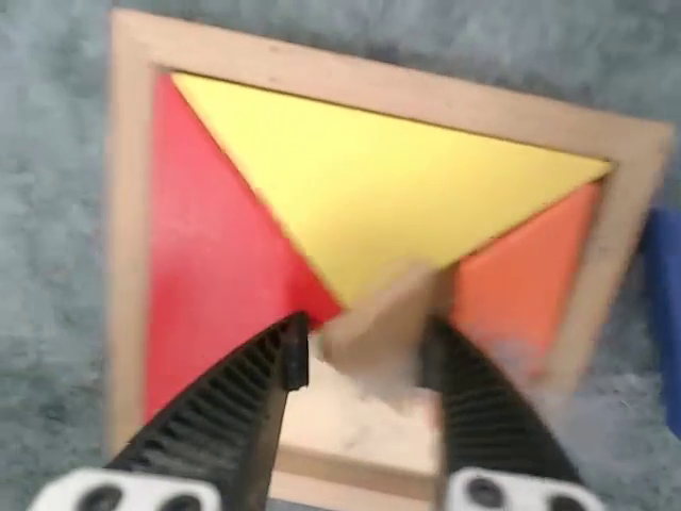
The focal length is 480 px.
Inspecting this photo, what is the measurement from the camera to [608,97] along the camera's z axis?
112 millimetres

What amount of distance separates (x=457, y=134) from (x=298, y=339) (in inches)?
2.35

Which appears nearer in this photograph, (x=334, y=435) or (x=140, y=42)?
(x=140, y=42)

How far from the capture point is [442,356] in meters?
0.111

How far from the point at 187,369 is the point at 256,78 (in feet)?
0.268

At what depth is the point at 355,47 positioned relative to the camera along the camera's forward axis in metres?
0.113

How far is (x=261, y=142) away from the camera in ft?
0.373

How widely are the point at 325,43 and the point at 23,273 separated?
107mm

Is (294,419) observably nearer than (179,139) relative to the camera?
No

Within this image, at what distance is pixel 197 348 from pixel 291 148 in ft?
0.204

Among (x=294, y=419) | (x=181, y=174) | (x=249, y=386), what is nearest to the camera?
(x=249, y=386)

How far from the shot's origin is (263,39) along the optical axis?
0.347 feet

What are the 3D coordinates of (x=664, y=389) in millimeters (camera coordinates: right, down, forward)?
(90, 38, 132)

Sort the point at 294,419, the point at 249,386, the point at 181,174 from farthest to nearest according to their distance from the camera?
the point at 294,419, the point at 181,174, the point at 249,386

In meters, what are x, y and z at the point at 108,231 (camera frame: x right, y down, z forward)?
(-0.063, -0.005, 0.134)

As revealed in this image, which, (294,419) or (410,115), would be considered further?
(294,419)

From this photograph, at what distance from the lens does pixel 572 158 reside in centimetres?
10.7

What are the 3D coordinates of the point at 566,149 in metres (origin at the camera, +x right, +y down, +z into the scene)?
(0.051, -0.022, 0.107)

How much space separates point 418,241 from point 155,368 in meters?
0.083

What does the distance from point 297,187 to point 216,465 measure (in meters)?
0.063

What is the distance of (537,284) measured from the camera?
0.387ft

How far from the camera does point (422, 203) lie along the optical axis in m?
0.114

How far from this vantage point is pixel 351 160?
0.370ft
